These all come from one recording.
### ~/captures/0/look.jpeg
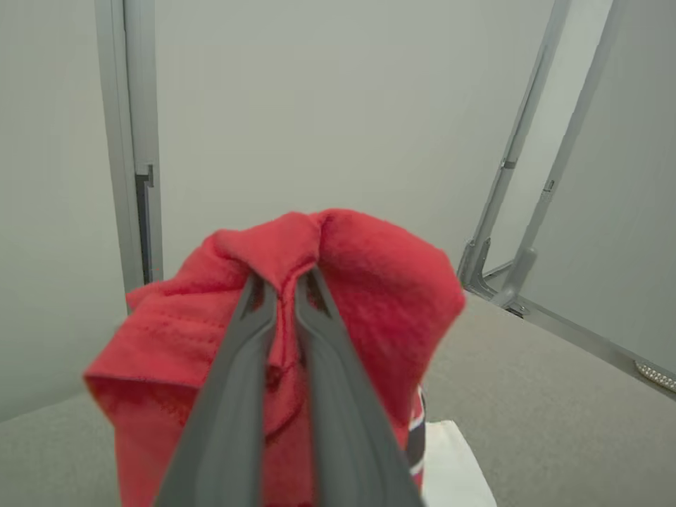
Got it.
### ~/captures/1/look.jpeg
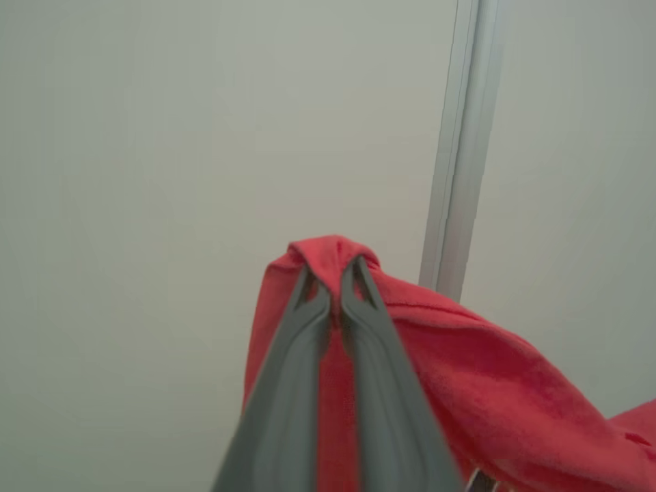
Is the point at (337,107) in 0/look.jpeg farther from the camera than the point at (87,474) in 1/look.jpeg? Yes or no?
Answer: Yes
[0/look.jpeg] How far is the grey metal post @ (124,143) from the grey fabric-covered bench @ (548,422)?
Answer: 58.3 cm
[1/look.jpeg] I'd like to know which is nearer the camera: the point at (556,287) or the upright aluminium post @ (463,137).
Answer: The upright aluminium post @ (463,137)
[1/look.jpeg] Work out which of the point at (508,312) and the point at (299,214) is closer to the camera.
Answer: The point at (299,214)
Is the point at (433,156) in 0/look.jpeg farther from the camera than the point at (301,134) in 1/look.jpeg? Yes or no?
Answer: Yes
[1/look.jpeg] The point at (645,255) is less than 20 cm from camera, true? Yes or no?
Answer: No
